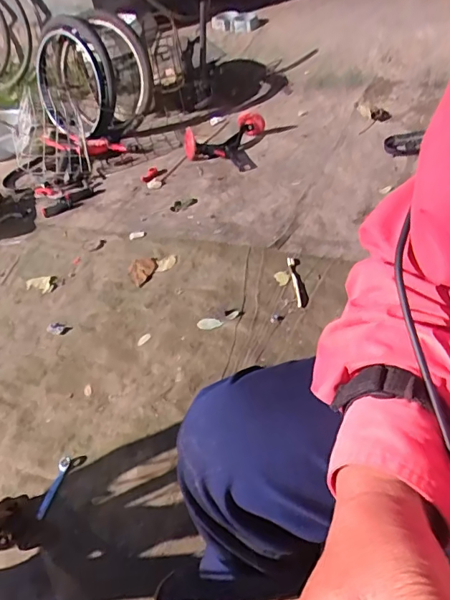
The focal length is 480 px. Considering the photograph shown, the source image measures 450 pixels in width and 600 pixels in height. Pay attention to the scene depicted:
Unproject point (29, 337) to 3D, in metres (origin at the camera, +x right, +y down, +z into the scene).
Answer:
(-0.510, 0.098, 1.238)

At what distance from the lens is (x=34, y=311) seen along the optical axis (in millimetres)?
1293

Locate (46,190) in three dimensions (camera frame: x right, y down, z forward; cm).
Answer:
(-65.7, -40.3, 175.2)

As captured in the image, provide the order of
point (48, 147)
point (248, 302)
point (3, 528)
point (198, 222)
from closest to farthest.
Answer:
1. point (3, 528)
2. point (248, 302)
3. point (198, 222)
4. point (48, 147)

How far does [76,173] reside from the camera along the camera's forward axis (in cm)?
175.9

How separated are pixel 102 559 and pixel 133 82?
147.9cm

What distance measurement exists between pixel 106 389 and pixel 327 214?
0.759 meters

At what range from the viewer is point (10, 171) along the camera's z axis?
191.2cm

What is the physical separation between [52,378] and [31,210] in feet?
2.633

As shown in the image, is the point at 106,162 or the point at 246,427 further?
the point at 106,162

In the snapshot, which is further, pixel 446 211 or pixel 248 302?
pixel 248 302

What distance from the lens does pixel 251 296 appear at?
117.7cm

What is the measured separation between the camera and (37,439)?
1010 millimetres

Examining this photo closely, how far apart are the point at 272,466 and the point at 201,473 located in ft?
0.188

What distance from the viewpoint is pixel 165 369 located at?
106.6 cm

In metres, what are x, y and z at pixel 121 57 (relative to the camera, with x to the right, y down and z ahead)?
(-0.343, -0.803, 1.573)

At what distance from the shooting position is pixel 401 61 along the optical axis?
1670mm

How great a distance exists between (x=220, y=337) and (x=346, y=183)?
65.4 cm

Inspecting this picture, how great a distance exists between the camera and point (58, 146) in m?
1.916

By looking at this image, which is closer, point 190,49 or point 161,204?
point 161,204

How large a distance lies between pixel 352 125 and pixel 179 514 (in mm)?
1315

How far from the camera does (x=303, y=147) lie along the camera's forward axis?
61.45 inches

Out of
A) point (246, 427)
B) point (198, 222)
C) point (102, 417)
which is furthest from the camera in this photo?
point (198, 222)
